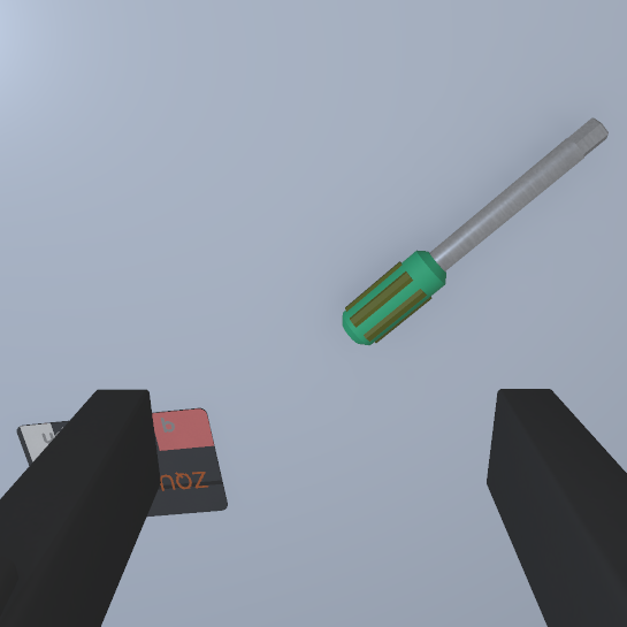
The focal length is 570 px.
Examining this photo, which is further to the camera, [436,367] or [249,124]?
[436,367]

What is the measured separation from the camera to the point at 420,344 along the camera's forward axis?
230 mm

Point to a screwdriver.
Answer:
(430,268)

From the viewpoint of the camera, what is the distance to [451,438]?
9.65 inches

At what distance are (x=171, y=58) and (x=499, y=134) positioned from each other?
0.12m

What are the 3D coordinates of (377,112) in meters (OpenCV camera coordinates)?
(0.022, -0.070, 0.199)

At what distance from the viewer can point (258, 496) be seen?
260 millimetres

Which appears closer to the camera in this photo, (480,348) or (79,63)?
(79,63)

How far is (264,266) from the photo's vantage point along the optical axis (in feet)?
0.72

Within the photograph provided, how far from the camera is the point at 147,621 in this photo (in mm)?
291

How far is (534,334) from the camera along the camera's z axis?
226mm

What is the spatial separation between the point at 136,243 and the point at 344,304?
0.08 metres

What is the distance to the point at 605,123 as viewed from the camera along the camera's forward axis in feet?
0.65

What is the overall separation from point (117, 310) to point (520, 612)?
23.8 cm

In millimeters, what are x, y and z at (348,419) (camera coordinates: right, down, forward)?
(15, 45, 244)

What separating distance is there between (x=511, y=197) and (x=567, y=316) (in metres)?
0.06

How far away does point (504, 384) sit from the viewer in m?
0.23
